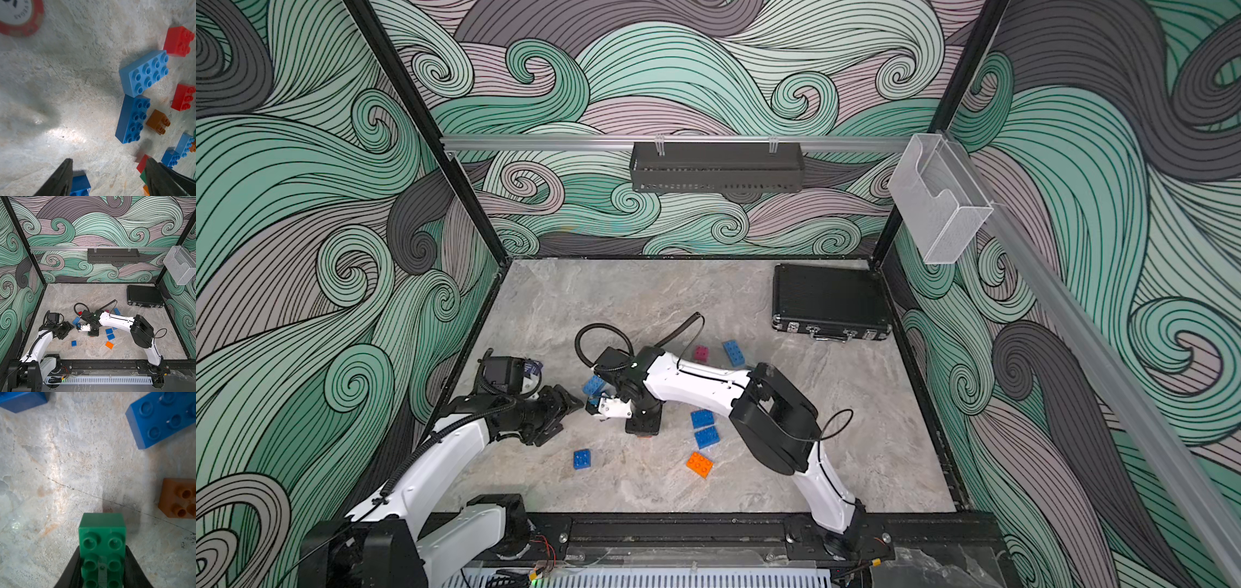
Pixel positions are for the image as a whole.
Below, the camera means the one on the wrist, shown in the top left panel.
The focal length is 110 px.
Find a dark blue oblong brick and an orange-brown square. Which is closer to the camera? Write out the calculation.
Dark blue oblong brick: at (133, 118), depth ≈ 14.3 cm
Orange-brown square: at (157, 121), depth ≈ 19.2 cm
Depths: 14.3 < 19.2
Closer: dark blue oblong brick
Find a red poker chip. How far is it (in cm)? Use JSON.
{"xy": [6, 16], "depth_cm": 7.1}
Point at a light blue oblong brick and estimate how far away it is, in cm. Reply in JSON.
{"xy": [144, 71], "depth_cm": 12.6}
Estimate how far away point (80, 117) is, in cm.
12.6
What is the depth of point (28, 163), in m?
0.11
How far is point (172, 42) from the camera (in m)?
0.15
